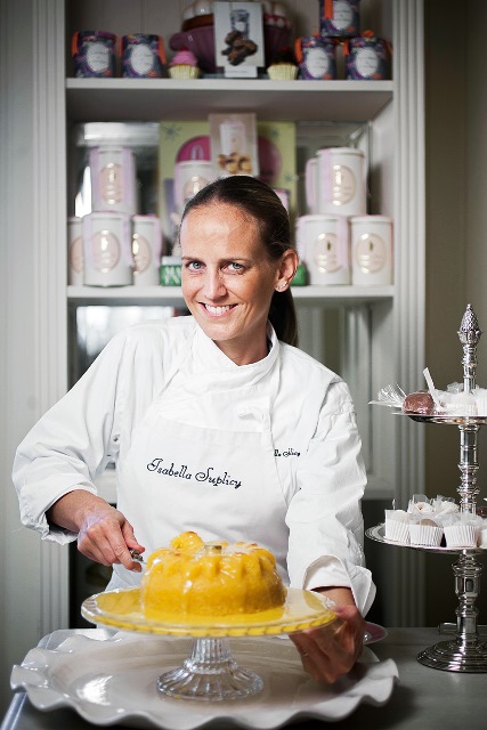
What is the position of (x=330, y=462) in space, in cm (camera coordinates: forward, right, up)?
(154, 13, -15)

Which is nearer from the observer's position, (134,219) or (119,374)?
(119,374)

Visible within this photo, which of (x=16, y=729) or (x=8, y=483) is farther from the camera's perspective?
(x=8, y=483)

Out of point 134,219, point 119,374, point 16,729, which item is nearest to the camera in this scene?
point 16,729

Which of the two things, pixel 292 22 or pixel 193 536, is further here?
pixel 292 22

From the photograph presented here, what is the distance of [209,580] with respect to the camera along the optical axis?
104cm

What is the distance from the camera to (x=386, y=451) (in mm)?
2570

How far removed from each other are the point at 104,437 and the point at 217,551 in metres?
0.65

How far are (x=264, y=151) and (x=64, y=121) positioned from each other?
0.52 m

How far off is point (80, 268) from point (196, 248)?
2.90 ft

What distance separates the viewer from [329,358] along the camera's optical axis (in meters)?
2.77

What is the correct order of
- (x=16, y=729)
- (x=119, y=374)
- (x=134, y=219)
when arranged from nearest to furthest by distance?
1. (x=16, y=729)
2. (x=119, y=374)
3. (x=134, y=219)

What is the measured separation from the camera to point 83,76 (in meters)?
2.38

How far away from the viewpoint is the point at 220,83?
2365mm

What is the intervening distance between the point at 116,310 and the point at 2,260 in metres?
0.32

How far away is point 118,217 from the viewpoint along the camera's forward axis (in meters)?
2.36

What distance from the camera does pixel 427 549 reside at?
4.41 ft

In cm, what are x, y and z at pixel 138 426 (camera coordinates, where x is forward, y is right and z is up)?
(169, -18, -10)

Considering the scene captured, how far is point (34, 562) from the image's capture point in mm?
2461

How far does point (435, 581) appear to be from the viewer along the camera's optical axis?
280cm

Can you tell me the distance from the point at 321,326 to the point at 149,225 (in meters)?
0.61

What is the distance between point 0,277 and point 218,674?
1.75 metres

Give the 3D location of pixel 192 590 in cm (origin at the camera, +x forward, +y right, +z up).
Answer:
(104, -5, -23)
